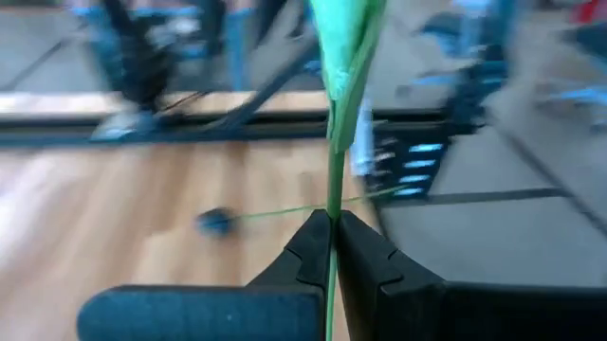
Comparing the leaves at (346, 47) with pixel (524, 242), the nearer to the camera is the leaves at (346, 47).
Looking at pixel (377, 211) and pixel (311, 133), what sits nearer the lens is pixel (377, 211).
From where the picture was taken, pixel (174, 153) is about 545 millimeters away.
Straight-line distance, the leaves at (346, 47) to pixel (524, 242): 1778 millimeters.
